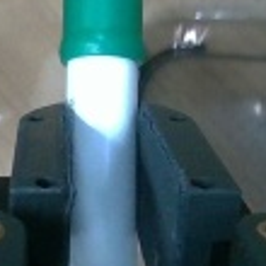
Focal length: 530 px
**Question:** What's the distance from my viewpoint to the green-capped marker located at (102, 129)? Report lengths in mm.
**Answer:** 93 mm

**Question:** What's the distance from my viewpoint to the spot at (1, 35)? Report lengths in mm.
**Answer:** 199 mm

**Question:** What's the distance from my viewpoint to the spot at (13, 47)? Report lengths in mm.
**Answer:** 197 mm

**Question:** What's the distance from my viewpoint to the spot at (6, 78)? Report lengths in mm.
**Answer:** 195 mm

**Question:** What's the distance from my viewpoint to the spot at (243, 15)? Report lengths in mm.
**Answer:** 183 mm

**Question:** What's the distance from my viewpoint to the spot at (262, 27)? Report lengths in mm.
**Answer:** 182 mm

